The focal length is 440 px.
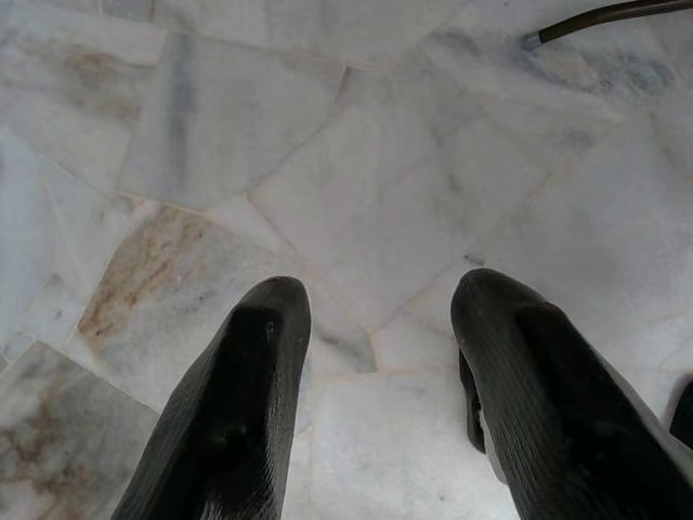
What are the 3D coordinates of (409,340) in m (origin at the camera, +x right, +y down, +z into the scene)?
(0.092, 0.125, 0.688)

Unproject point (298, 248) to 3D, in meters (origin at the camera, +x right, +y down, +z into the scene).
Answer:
(-0.087, -0.019, 0.729)

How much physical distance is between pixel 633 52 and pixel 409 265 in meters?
0.506

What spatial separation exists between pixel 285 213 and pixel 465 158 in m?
0.310

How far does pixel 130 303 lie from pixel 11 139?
16.89 inches

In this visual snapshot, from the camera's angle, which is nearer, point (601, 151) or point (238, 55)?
point (601, 151)

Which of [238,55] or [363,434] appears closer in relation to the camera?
[363,434]

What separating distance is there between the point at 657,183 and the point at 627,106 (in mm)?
133

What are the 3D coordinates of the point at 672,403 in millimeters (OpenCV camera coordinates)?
(469, 208, 639)

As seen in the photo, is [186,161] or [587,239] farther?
[186,161]

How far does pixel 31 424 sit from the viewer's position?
753mm

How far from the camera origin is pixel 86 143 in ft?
2.713

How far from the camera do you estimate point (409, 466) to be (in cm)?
66.7

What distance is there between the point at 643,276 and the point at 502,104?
347 millimetres

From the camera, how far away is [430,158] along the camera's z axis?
72.4 cm

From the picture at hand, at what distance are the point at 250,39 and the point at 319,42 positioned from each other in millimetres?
134

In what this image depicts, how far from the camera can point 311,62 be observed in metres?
0.779

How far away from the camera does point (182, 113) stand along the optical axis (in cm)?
80.3

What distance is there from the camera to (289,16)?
0.805 metres

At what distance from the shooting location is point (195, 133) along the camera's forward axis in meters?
0.789

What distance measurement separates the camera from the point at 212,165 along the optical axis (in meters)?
0.772
